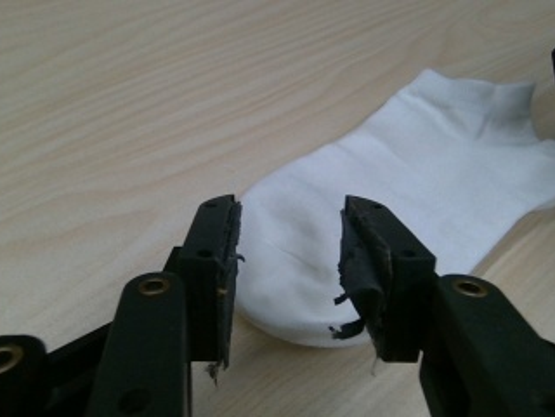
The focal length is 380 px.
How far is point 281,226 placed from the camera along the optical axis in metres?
0.14

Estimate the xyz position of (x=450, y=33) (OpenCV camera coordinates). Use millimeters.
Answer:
(120, -122, 268)

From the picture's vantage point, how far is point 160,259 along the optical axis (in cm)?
14.1

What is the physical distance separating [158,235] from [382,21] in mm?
219

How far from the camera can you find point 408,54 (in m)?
0.24

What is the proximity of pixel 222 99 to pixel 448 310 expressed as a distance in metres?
0.16

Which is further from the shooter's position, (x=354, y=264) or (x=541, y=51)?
(x=541, y=51)

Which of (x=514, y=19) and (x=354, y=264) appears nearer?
(x=354, y=264)

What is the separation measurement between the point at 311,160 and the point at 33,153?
0.403 ft

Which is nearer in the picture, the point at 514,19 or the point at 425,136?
the point at 425,136

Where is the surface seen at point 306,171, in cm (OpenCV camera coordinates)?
(1.2, -1.6, 16.6)

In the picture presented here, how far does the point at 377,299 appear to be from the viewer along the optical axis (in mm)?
76

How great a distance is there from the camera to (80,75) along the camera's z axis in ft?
0.63

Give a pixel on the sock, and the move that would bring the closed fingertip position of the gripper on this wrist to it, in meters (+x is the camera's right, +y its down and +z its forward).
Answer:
(411, 190), offset (0.057, -0.016, 0.060)

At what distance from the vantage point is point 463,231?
0.17 meters

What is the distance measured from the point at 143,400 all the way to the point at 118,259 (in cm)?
9.8

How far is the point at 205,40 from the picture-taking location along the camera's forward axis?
223 mm

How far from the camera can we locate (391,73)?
23.0 centimetres
